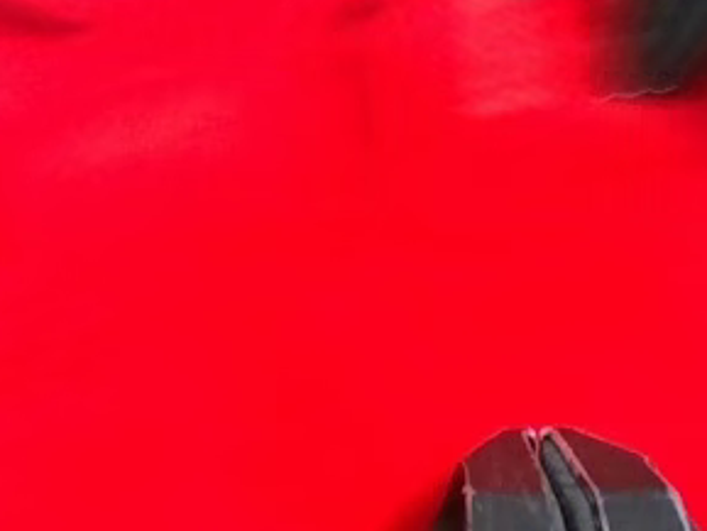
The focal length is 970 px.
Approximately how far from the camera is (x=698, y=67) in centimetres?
13.7

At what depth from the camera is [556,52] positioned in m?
0.141

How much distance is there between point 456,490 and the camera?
0.250 feet

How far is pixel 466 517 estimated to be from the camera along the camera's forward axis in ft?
0.234

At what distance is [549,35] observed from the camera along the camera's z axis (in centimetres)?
14.3
